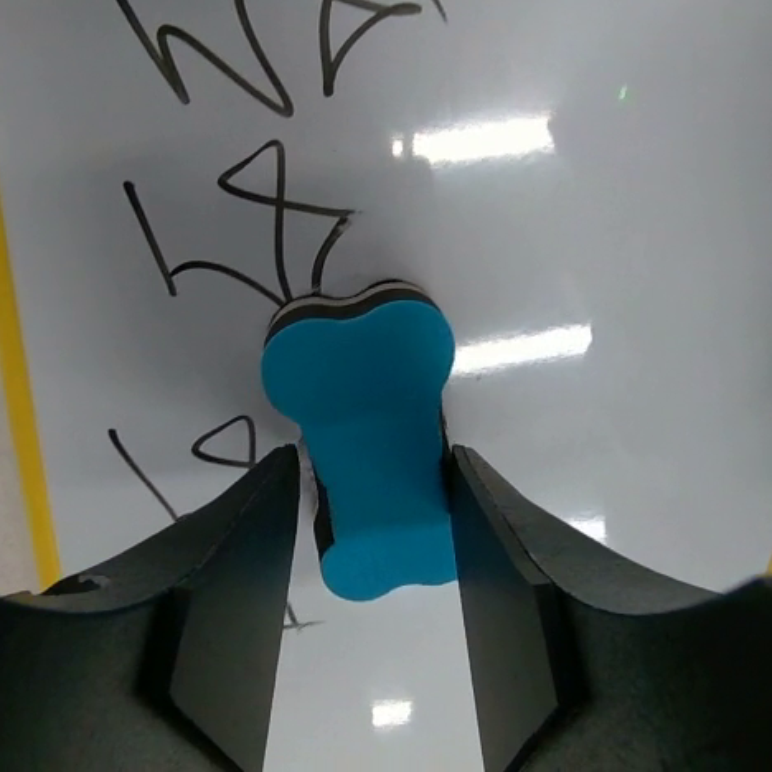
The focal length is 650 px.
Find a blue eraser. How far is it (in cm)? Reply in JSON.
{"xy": [355, 367], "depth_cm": 12.8}
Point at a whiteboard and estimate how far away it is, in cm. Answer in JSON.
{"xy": [637, 182], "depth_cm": 13.9}
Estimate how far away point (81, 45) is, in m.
0.122
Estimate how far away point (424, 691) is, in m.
0.200
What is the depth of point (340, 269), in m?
0.142
